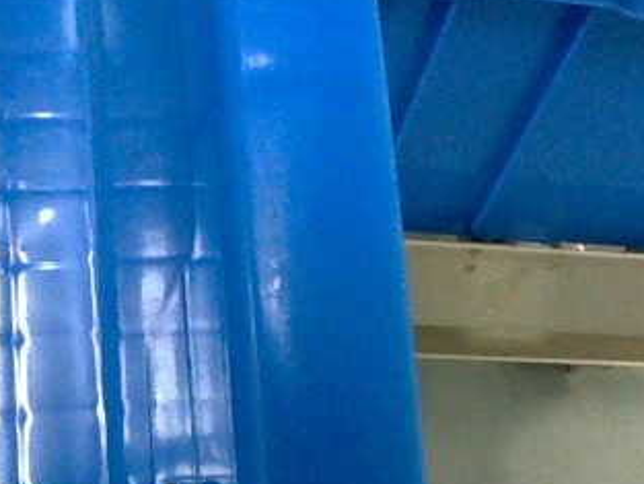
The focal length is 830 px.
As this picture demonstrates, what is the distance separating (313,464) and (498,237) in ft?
1.528

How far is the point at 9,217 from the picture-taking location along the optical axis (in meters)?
0.219

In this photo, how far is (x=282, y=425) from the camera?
6.6 cm

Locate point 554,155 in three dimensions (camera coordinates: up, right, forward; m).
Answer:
(0.046, 0.124, 0.478)

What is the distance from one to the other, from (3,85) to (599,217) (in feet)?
1.276

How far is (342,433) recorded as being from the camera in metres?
0.068

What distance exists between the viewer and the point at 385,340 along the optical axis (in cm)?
7.0

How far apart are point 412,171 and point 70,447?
30.0 centimetres

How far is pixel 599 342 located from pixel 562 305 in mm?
72

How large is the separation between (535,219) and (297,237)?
0.463 meters

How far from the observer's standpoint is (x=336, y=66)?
0.075 metres

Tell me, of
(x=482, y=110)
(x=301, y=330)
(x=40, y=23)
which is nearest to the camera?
(x=301, y=330)

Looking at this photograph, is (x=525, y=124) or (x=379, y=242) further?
(x=525, y=124)

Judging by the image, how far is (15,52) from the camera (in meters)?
0.235

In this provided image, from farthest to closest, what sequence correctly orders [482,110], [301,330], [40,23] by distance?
[482,110]
[40,23]
[301,330]

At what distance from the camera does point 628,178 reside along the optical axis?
1.652 feet

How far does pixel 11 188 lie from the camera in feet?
0.729

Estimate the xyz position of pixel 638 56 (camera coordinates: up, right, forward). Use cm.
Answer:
(8.9, 15.2, 43.8)

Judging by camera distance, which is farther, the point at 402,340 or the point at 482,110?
the point at 482,110

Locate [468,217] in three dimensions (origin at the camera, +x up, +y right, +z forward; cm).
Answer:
(1.3, 8.3, 50.3)

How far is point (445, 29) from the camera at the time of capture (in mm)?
400
